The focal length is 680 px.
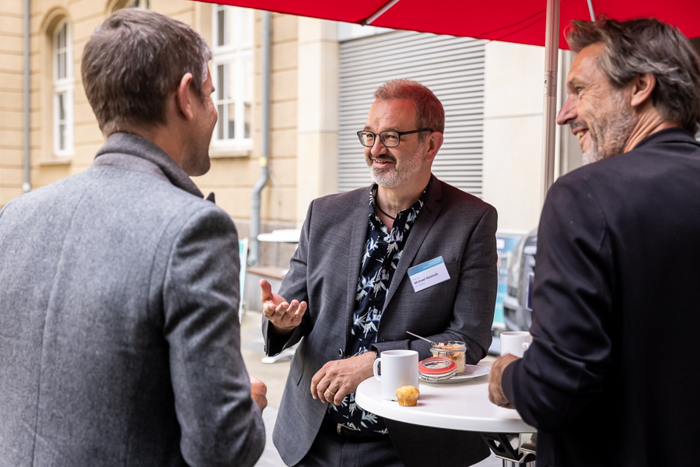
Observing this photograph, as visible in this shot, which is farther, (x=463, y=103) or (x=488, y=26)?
(x=463, y=103)

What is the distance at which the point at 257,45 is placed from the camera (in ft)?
30.7

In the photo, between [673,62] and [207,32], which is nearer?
[673,62]

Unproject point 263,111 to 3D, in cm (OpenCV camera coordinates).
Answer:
(-118, -165, 916)

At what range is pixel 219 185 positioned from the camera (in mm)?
9906

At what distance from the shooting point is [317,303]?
2.26m

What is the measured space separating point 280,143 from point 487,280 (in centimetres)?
725

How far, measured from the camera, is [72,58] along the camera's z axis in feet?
45.6

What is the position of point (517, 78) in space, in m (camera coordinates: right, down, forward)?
(1.52, -1.41, 6.13)

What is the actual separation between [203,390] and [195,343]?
8cm

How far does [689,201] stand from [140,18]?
106cm

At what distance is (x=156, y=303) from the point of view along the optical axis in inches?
43.0

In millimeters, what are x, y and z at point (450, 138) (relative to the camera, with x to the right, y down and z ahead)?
(1058, -993, 7098)

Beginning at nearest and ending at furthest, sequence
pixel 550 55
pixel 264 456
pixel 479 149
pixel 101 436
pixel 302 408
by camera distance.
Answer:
pixel 101 436 < pixel 302 408 < pixel 550 55 < pixel 264 456 < pixel 479 149

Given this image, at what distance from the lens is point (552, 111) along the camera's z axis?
8.57 ft

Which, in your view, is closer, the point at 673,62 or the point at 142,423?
the point at 142,423

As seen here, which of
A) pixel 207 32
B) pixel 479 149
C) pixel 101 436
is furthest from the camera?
pixel 207 32

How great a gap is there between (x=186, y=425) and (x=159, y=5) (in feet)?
35.8

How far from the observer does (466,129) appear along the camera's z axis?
694 centimetres

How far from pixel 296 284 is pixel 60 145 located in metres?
14.0

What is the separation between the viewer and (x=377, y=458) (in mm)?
2061

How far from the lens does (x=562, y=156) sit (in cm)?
586

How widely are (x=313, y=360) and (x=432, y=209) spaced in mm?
639
